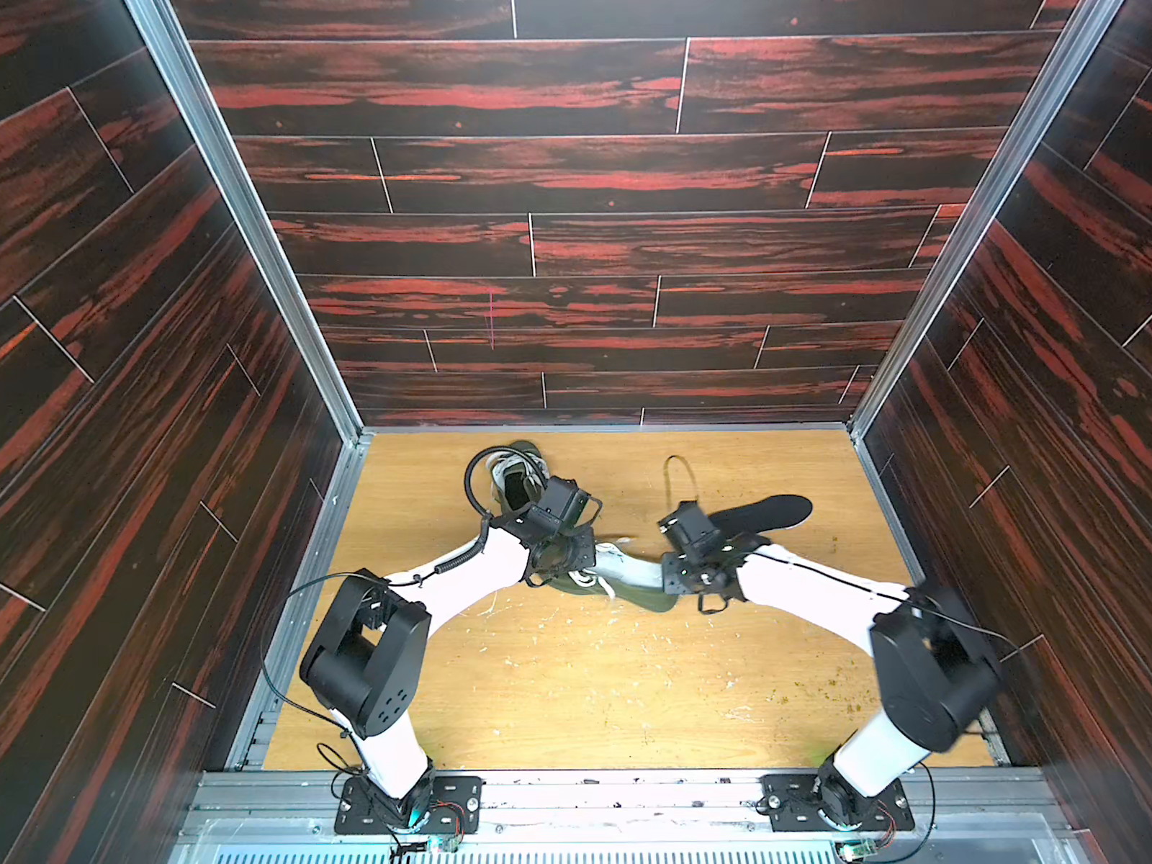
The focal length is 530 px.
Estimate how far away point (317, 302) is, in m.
0.99
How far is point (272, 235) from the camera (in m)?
0.90
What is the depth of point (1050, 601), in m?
0.75
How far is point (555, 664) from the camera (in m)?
0.89
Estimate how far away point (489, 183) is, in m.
0.82
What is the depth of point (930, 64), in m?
0.72
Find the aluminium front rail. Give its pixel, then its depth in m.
(245, 815), 0.743 m
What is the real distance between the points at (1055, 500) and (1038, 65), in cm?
60.3
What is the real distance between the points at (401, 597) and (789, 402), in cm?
98.7
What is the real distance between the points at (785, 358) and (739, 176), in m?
0.40
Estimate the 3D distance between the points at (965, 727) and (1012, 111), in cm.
86.7
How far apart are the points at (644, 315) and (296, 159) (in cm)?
61.8
